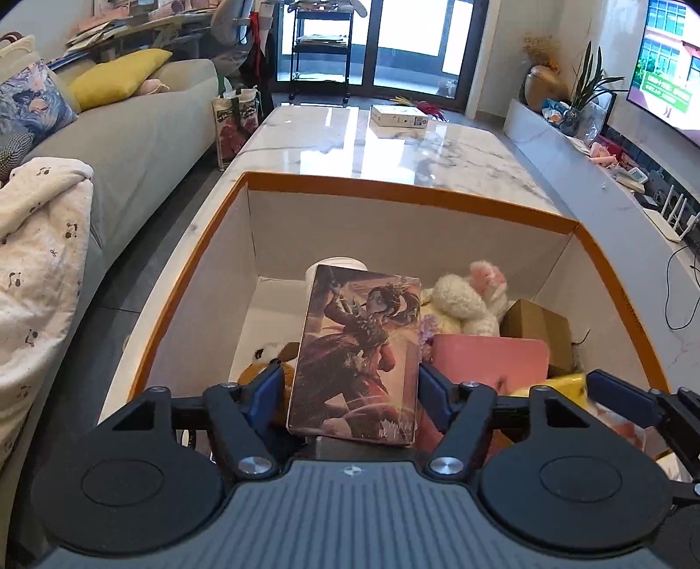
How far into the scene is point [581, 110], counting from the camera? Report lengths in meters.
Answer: About 1.379 m
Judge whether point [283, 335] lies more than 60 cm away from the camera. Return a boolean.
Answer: False
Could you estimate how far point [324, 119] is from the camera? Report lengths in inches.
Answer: About 28.0 in
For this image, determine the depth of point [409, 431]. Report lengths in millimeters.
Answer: About 117 mm
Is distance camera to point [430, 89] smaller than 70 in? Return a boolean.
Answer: False
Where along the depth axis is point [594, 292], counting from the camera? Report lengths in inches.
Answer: About 9.0 in
